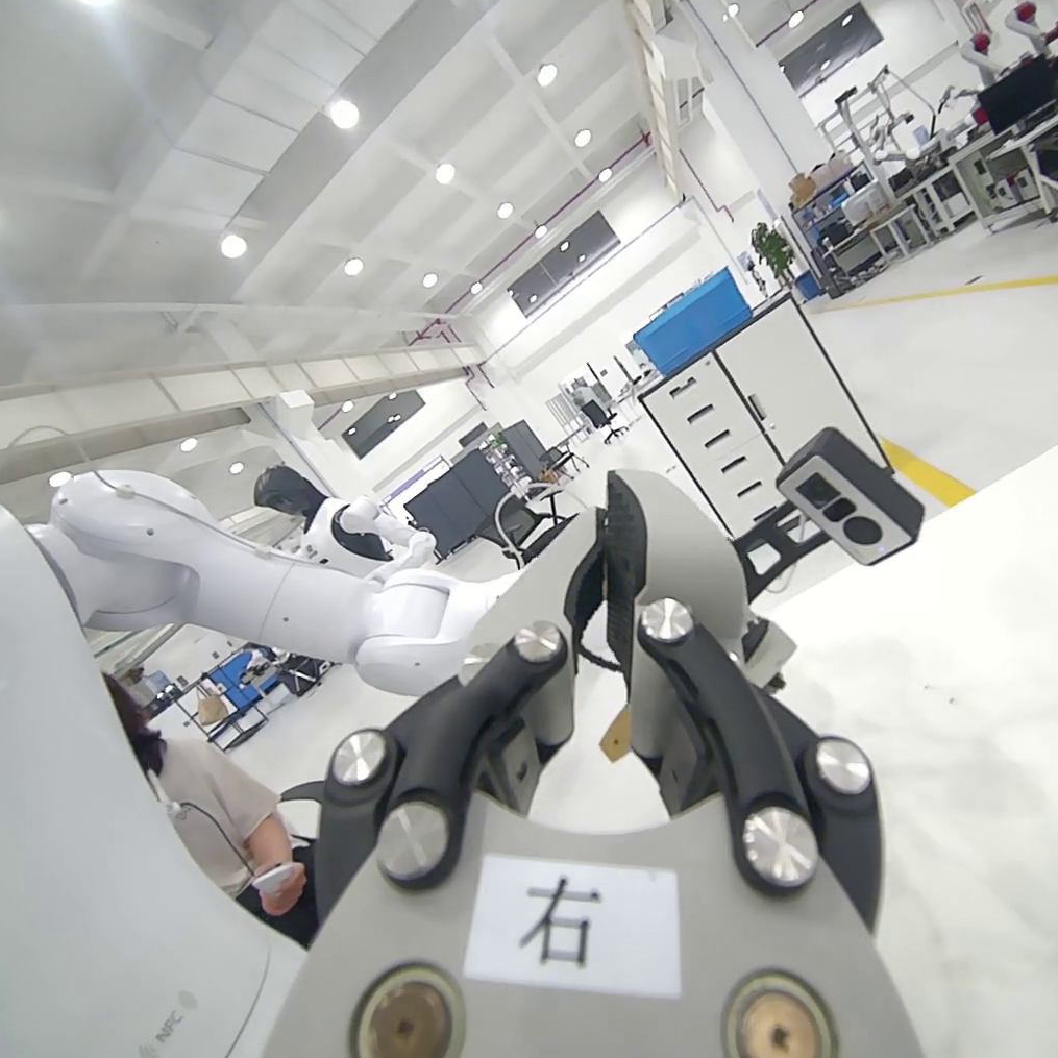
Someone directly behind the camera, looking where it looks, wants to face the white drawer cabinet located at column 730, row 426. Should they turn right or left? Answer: right
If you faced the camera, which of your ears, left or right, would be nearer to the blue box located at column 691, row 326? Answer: left
